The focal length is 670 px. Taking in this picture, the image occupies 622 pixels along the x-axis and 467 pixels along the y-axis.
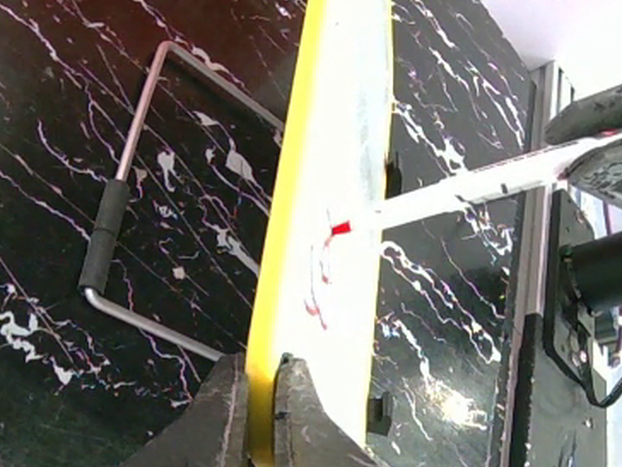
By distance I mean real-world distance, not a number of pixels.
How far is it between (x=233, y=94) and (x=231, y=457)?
30.3 cm

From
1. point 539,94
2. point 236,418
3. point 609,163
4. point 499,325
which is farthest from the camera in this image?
point 539,94

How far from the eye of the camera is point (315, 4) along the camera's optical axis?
182 millimetres

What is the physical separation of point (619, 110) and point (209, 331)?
0.189 meters

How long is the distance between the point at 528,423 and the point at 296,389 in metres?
0.408

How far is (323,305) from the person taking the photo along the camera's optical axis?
0.185 m

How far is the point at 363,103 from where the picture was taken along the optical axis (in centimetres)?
25.2

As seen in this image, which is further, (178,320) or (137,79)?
(137,79)

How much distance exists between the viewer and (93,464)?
241 mm

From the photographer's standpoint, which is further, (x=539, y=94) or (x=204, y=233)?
(x=539, y=94)

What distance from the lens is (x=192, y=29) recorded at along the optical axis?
0.367 metres

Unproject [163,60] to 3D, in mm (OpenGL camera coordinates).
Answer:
(-75, 87, -341)

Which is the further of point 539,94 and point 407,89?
point 539,94

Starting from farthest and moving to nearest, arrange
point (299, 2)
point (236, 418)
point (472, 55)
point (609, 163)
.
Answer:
point (472, 55) → point (299, 2) → point (609, 163) → point (236, 418)

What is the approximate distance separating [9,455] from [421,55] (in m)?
0.451

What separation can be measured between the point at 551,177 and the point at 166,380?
6.79 inches

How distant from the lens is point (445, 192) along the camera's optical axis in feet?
0.665

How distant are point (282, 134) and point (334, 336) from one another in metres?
0.209

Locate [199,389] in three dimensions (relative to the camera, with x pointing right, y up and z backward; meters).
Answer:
(-0.021, -0.029, -0.123)

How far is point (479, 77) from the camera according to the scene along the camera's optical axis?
0.638 metres

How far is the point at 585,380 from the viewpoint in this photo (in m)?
0.567

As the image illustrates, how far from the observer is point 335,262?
0.667 feet

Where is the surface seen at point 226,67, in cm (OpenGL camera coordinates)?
(-4.8, 9.2, -37.8)
